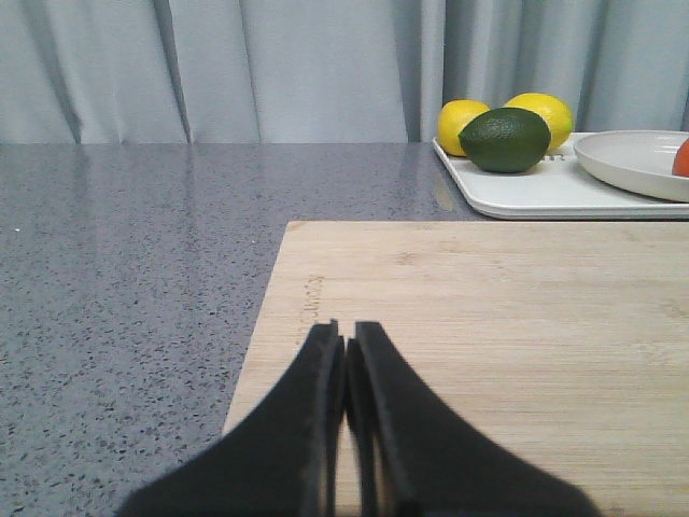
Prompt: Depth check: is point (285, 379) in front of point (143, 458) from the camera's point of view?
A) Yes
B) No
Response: A) Yes

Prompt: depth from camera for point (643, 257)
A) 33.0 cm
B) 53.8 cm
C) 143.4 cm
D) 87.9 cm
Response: A) 33.0 cm

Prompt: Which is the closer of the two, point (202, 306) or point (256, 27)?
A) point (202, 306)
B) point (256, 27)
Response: A) point (202, 306)

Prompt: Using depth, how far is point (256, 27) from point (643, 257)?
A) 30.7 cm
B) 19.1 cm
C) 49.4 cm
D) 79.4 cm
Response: C) 49.4 cm

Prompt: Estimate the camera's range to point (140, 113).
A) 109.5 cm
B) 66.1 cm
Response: B) 66.1 cm

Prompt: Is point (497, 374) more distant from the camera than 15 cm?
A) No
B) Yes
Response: B) Yes

